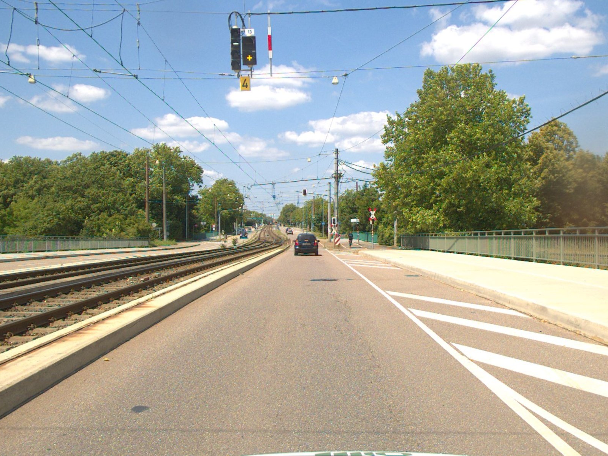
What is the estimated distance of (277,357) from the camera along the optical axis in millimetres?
7324

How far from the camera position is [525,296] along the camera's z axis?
38.3ft

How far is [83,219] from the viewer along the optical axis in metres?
80.7

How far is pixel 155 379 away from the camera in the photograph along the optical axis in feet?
20.8

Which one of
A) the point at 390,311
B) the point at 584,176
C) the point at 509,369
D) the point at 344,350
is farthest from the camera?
the point at 584,176

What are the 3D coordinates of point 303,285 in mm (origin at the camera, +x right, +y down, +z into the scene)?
(-27, 1498, 16674)

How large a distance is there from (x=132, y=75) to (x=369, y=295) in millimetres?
9055

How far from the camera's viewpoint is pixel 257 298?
44.3 feet

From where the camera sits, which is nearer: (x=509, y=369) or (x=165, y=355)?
(x=509, y=369)

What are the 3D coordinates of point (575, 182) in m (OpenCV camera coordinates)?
(25.42, -4.01, 56.42)

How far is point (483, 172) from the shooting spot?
42704 mm

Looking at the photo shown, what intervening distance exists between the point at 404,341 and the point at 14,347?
16.0ft

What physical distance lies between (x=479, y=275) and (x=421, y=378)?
11.2 meters

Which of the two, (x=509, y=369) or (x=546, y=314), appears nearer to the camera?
(x=509, y=369)

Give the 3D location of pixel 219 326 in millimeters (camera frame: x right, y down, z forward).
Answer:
(-1320, 1470, 9635)

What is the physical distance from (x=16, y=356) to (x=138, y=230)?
250 feet

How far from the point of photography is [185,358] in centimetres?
726

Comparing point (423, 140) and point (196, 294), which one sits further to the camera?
point (423, 140)

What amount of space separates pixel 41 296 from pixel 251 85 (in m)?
7.98

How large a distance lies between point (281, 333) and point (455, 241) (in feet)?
94.9

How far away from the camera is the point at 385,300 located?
1335 cm

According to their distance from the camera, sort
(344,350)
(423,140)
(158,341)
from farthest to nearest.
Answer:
(423,140) → (158,341) → (344,350)

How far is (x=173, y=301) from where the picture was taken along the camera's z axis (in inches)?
442
